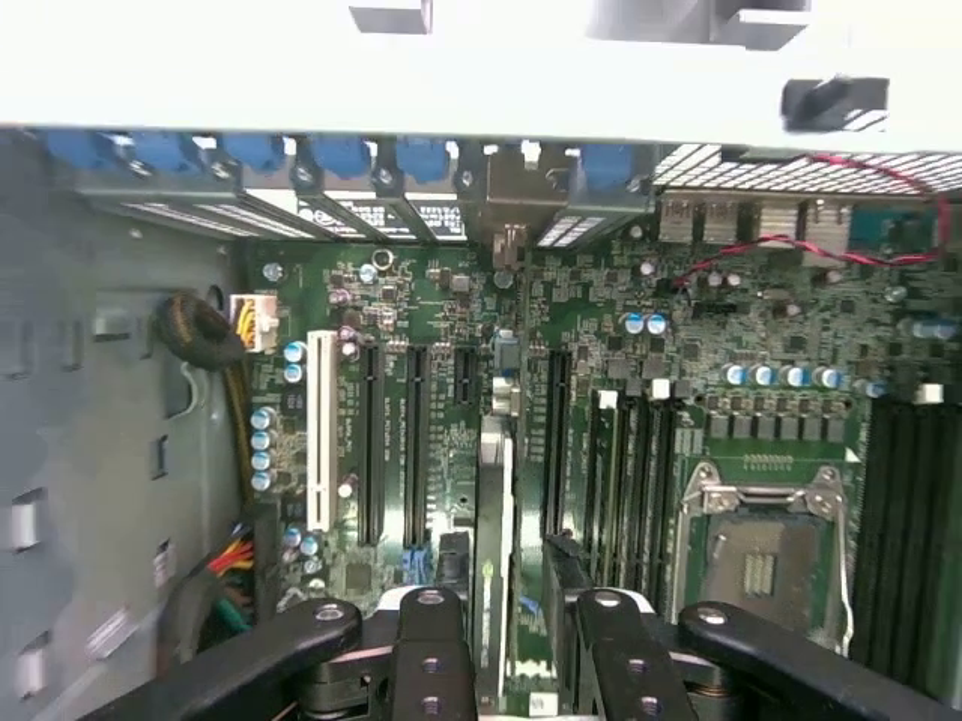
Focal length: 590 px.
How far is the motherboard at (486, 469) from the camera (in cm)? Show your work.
Physical size ~ 27.5 cm
Edges: (257, 492), (867, 431)
Size in the image = sqrt((867 - 257)**2 + (492 - 431)**2) = 613 px
Distance from the camera = focal length * physical size / size in the image = 590 * 27.5 / 613 = 26.5 cm
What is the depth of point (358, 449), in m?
0.262
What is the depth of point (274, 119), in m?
0.105
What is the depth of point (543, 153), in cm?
14.0
